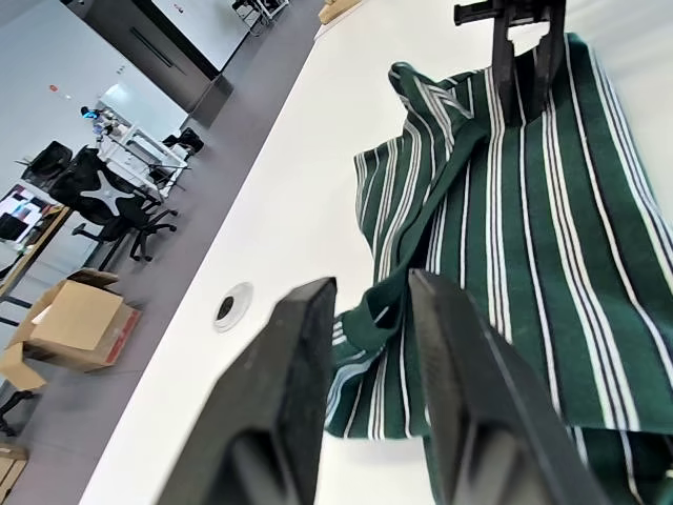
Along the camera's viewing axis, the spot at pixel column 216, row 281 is 413 mm out.
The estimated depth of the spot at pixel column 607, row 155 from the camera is 192 mm.
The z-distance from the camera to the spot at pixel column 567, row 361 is 146 mm.
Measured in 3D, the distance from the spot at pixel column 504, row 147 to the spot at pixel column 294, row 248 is 219 mm.
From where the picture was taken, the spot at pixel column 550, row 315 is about 163 mm away.
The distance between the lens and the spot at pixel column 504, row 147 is 245 mm.
